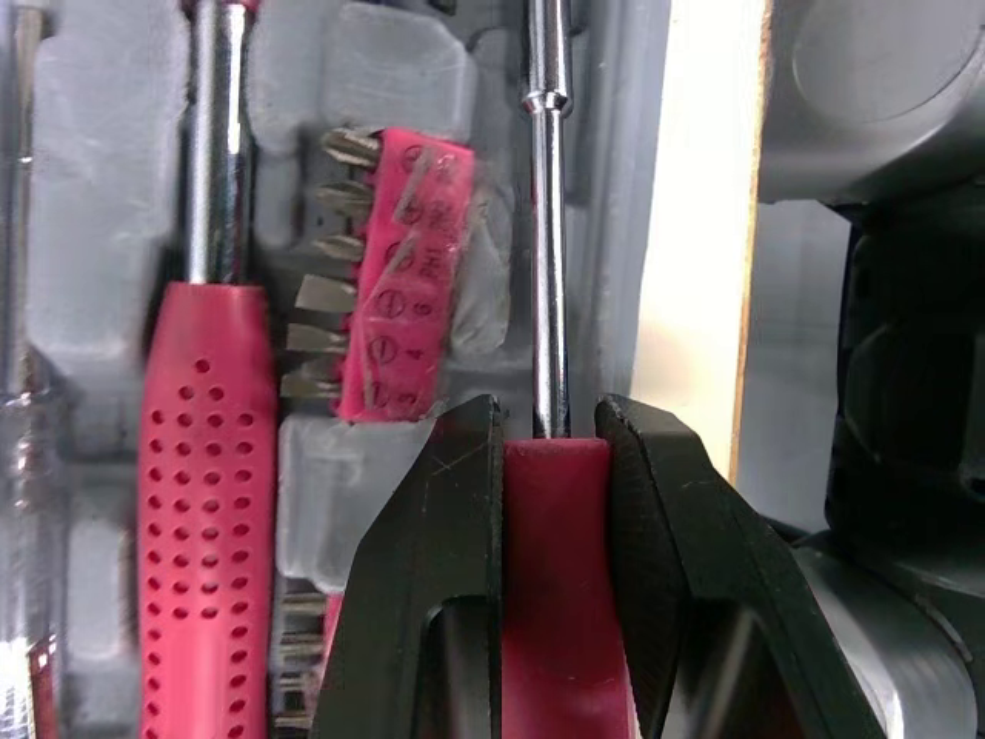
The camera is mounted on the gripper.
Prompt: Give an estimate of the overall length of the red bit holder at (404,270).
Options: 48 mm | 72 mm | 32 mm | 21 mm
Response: 48 mm

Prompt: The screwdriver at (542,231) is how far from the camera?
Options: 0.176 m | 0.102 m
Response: 0.102 m

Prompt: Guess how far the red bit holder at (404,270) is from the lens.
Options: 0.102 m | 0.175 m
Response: 0.102 m

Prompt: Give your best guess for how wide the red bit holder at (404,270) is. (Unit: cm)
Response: 1.6 cm

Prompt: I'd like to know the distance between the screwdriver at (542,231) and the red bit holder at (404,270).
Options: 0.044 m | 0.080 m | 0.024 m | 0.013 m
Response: 0.024 m

